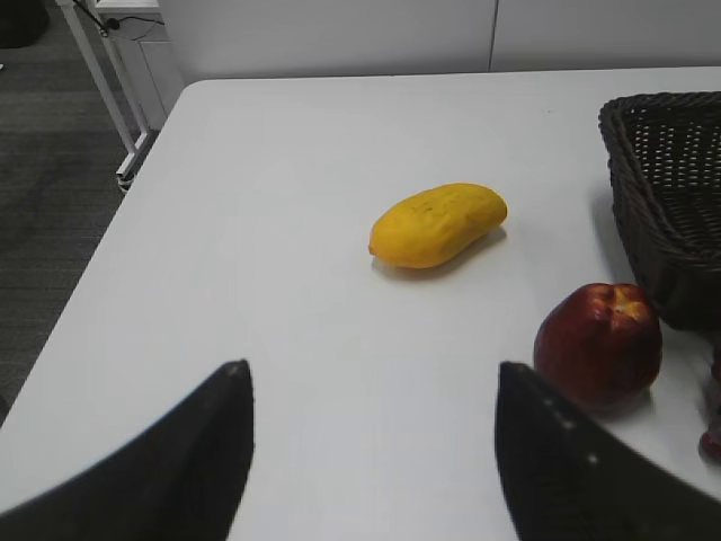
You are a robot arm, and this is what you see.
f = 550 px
<question>Does the ray from the fingers go within 4 cm of the mango? Return a boolean.</question>
<answer>false</answer>
<question>What is the depth gap between the gripper fingertips and the mango, along the approach direction only? Tell me briefly.</question>
<answer>The approach depth from the fingertips to the mango is about 31.7 cm.</answer>
